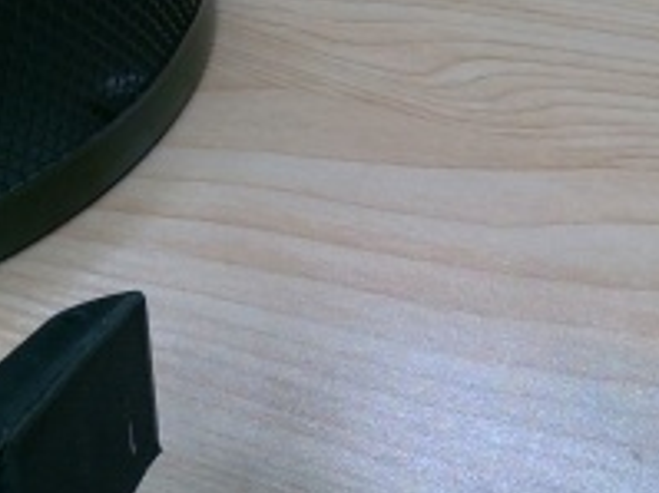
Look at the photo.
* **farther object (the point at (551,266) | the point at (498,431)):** The point at (551,266).
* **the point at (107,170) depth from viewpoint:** 15.3 centimeters.
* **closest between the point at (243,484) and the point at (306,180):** The point at (243,484).
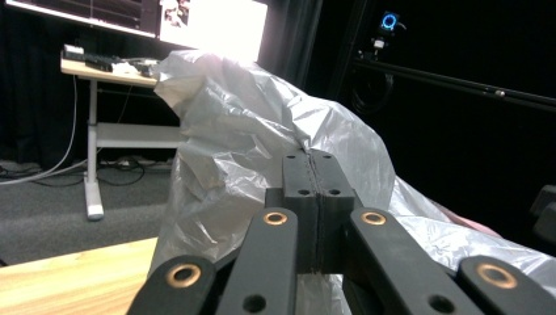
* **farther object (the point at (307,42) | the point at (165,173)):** The point at (307,42).
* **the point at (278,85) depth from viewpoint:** 16.0 centimeters.
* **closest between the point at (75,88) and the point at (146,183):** The point at (75,88).
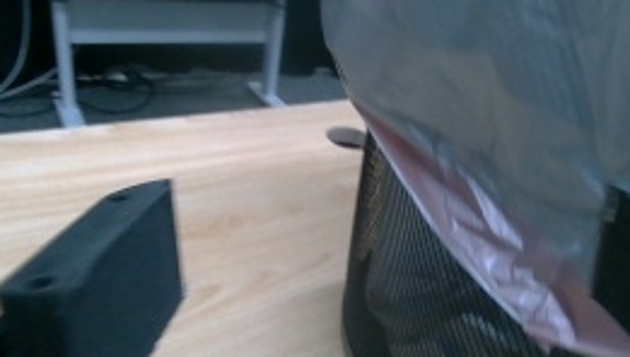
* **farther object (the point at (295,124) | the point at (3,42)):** The point at (3,42).
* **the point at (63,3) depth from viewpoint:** 157.6 centimeters.
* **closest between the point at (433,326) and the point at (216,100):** The point at (433,326).
